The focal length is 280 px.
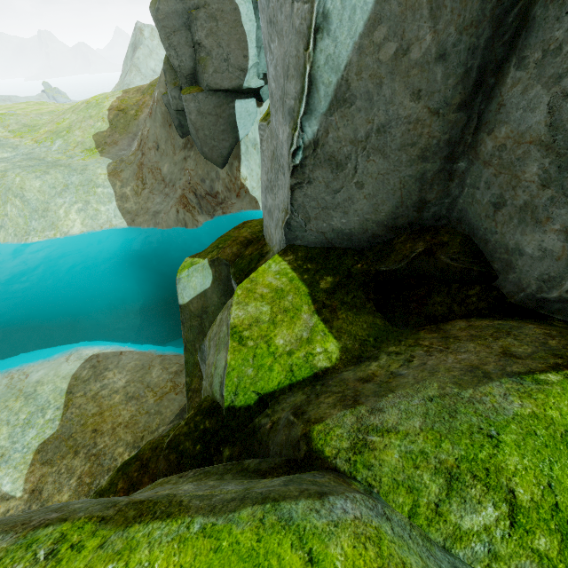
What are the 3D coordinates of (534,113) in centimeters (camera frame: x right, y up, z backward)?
(244, 166, -276)

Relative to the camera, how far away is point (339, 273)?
4.72 metres

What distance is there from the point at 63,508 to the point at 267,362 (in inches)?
99.2

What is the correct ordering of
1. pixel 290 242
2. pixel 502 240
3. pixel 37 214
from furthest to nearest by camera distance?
pixel 37 214
pixel 290 242
pixel 502 240

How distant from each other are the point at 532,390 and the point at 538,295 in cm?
189

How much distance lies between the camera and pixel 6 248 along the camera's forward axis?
2178 cm

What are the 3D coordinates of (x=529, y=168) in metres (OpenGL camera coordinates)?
(2.53, 1.20, -2.93)

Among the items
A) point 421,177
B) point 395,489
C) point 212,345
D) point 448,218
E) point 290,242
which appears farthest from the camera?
point 290,242

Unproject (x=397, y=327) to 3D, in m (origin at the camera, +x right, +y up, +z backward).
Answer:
(1.57, -0.60, -3.95)

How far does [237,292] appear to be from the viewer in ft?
15.6

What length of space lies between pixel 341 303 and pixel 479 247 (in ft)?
6.51

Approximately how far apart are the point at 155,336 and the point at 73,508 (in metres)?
20.7

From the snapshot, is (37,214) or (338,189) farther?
(37,214)

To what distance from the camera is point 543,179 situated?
2848mm

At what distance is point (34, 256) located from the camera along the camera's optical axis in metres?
21.6

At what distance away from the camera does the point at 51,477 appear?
9102 mm

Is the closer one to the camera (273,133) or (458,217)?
(458,217)

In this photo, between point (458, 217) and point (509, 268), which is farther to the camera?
point (458, 217)

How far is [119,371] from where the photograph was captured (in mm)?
11969

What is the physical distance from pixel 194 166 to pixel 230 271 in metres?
18.1

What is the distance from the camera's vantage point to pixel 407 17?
2.82 meters

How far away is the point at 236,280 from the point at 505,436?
578 cm

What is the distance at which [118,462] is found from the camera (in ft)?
30.5
